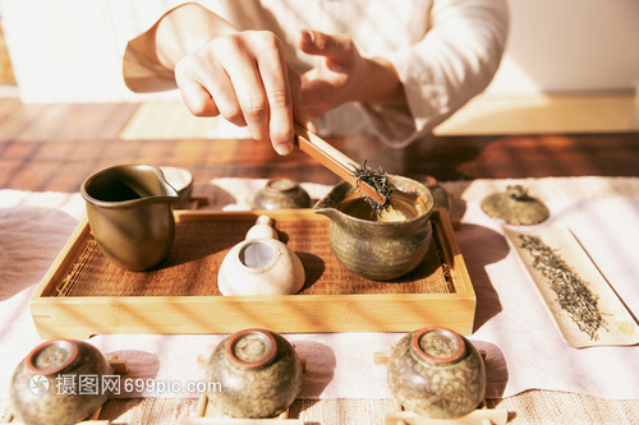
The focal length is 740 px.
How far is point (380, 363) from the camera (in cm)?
56.8
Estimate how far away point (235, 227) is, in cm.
69.8
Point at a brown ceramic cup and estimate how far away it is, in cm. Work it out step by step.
Pixel: (130, 215)
Endpoints: (115, 166), (147, 268)
Apparent size = √((147 − 115)² + (268 − 166)²) = 107 px
Actual size ≈ 8.9 cm
Distance = focal length × actual size ÷ apparent size = 740 × 8.9 ÷ 107 = 61.6 cm
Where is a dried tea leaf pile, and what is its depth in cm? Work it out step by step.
Pixel: (565, 286)
Endpoints: (527, 235), (598, 337)
Apparent size = √((598 − 527)² + (337 − 235)²) = 124 px
Actual size ≈ 10.9 cm
Distance = focal length × actual size ÷ apparent size = 740 × 10.9 ÷ 124 = 65.0 cm
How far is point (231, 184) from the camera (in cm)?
81.1
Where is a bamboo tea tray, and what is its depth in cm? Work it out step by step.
Pixel: (206, 309)
Endpoints: (33, 294), (470, 282)
Apparent size = √((470 − 33)² + (294 − 282)²) = 437 px
Actual size ≈ 35.6 cm
Distance = focal length × actual size ÷ apparent size = 740 × 35.6 ÷ 437 = 60.3 cm
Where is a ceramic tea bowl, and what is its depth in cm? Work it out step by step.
Pixel: (380, 232)
Endpoints: (329, 229), (431, 230)
Apparent size = √((431 − 329)² + (230 − 229)²) = 102 px
Actual size ≈ 8.3 cm
Distance = focal length × actual size ÷ apparent size = 740 × 8.3 ÷ 102 = 60.2 cm
